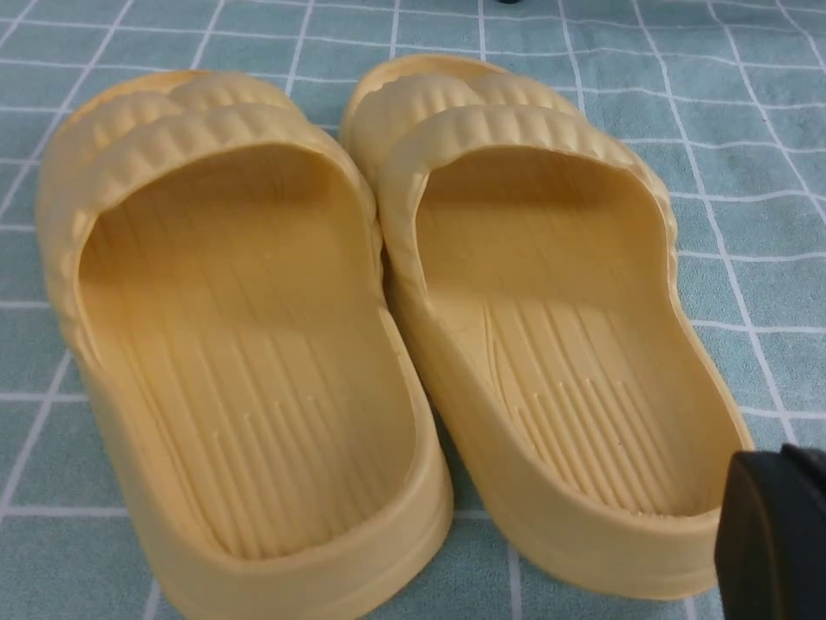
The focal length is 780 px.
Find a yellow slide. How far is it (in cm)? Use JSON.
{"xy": [209, 231], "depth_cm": 27.6}
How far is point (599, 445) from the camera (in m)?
0.228
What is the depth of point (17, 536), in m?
0.214
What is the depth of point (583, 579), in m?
0.203
